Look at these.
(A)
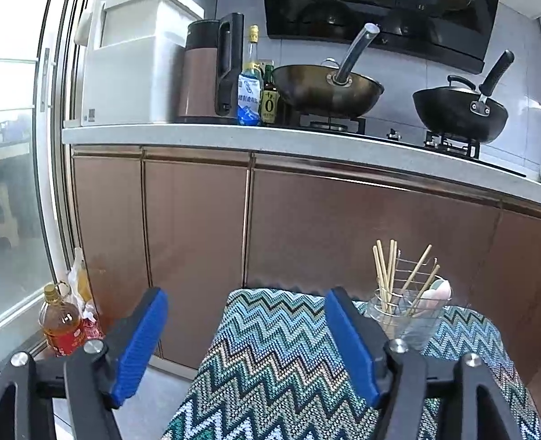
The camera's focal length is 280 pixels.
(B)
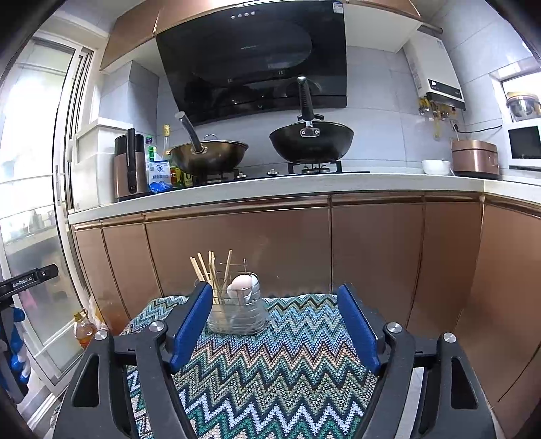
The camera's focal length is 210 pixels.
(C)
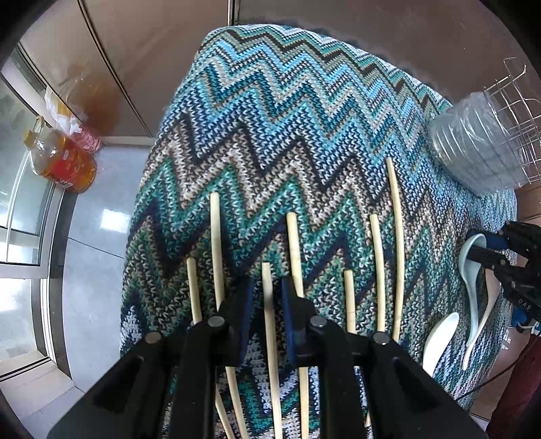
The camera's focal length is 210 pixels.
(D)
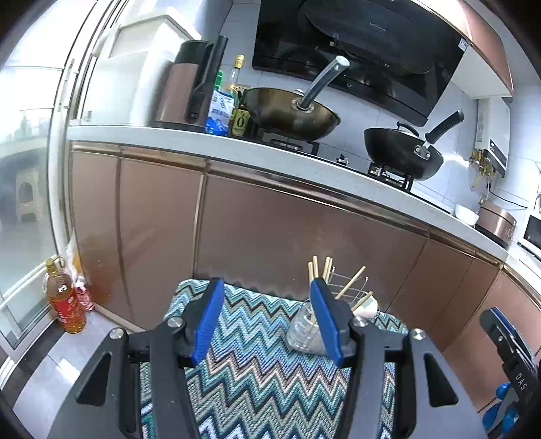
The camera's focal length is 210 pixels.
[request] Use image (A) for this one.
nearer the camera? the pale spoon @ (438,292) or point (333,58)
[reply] pale spoon @ (438,292)
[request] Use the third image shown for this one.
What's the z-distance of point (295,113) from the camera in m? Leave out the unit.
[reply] 0.139
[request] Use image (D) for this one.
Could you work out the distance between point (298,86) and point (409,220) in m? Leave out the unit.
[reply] 0.772
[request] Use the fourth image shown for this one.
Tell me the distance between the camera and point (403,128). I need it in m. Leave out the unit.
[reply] 0.582
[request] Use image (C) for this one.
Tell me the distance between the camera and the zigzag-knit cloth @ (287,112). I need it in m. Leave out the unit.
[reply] 0.138
